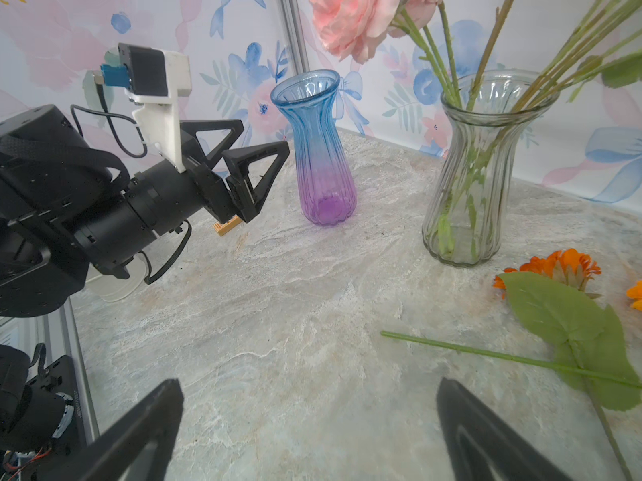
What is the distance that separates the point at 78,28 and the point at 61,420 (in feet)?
1.84

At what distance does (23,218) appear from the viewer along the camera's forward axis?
194 millimetres

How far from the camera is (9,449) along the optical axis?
313 mm

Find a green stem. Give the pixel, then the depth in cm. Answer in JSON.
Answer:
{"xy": [486, 353], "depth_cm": 32.1}

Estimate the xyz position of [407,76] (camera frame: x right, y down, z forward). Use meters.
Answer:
(0.177, -0.317, 0.564)

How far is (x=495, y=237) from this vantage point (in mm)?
374

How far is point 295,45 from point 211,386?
0.74 metres

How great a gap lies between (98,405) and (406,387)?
423 mm

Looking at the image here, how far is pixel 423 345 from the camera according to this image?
34.4 cm

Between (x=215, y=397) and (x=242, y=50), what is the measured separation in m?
0.68

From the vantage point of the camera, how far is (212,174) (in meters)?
0.25

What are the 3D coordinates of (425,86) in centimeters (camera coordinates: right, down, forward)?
(20.9, -28.8, 54.8)

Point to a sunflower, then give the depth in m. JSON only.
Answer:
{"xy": [562, 266], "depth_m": 0.310}

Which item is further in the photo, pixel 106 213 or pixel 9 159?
pixel 106 213

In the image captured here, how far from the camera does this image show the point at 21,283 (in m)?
0.21

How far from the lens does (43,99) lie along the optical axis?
0.44 m

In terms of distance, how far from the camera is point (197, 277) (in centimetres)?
49.5

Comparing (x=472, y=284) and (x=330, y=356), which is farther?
(x=472, y=284)

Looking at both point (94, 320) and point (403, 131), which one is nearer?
point (94, 320)
